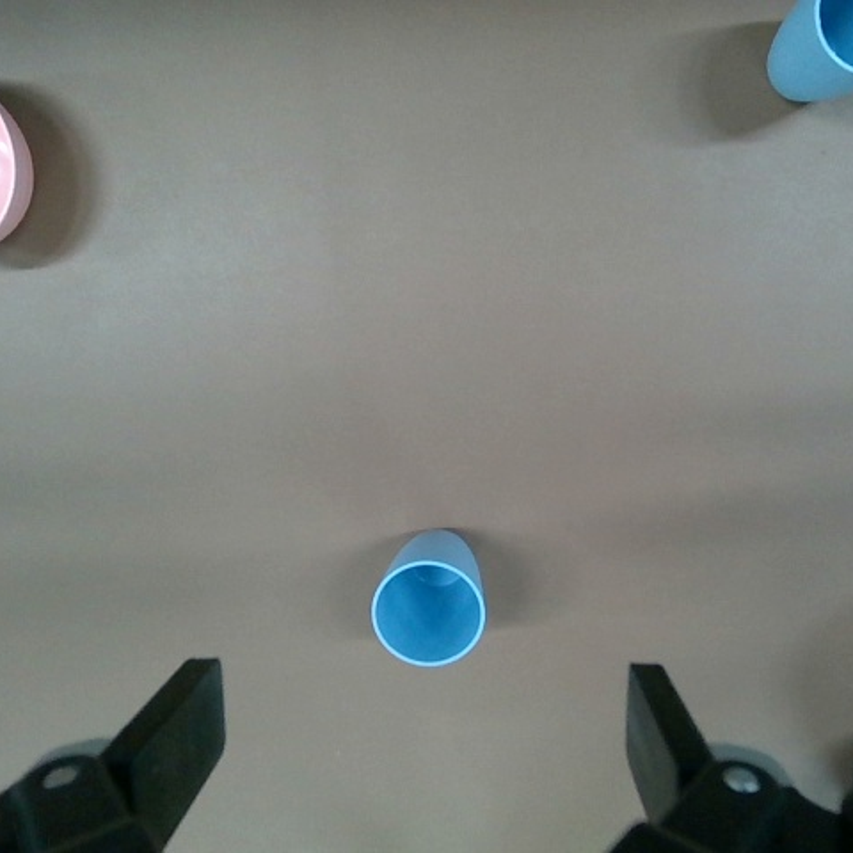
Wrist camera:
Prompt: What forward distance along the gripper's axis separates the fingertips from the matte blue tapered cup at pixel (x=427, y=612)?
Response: 360mm

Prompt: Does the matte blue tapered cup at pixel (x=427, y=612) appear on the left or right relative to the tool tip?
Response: left

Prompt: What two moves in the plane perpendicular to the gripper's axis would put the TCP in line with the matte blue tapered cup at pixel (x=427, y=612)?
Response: left by 25mm / down by 125mm

